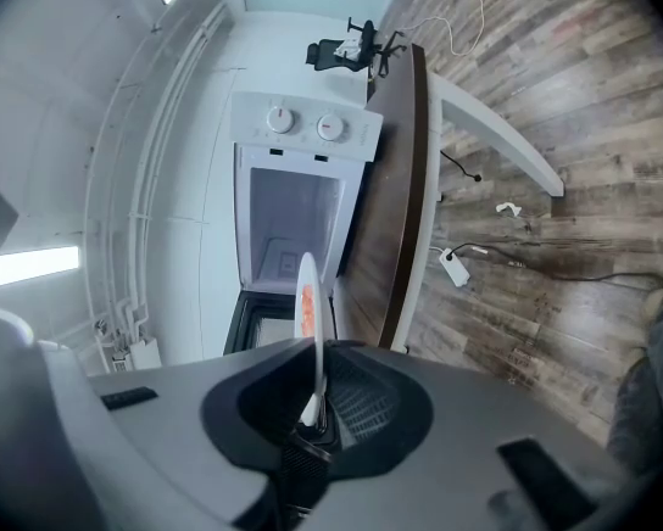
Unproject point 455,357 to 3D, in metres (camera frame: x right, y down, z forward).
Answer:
(0.655, 0.499, 0.846)

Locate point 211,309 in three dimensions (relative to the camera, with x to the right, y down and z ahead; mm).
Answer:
(-1632, 643, 2234)

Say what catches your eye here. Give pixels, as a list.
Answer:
- plate [310, 297]

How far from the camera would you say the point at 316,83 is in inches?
72.66

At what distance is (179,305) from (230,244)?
47.38 inches

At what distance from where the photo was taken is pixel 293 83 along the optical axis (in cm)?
182.0

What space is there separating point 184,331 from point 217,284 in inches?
38.27

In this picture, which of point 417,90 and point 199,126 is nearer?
point 417,90

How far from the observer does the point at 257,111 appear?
0.654ft

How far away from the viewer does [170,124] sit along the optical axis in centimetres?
143.1

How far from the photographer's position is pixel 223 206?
6.694 feet

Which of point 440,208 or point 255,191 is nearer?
point 255,191

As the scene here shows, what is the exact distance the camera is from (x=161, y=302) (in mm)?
2059

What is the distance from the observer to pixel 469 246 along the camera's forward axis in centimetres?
82.4

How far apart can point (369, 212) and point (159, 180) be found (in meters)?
3.00

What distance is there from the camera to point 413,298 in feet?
0.88

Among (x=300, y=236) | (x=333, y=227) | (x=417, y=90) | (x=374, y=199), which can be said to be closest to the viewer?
(x=417, y=90)

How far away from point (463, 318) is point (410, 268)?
34.49 inches
